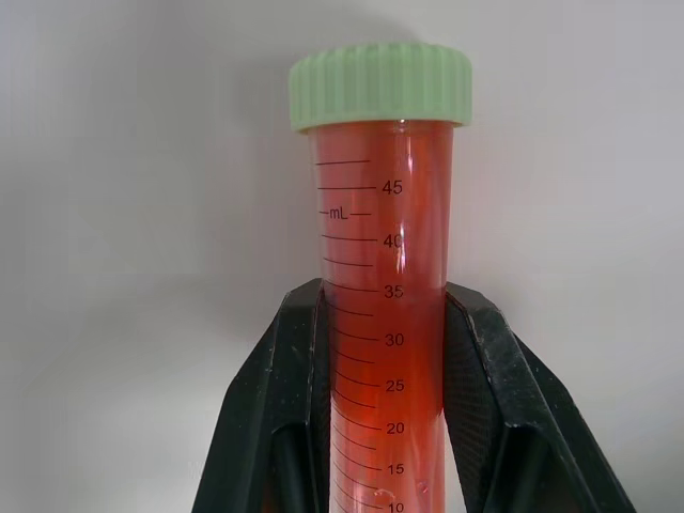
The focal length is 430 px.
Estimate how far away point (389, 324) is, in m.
0.08
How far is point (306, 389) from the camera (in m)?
0.06
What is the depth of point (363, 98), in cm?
7.0
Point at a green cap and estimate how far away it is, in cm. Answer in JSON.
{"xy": [392, 80], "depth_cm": 6.9}
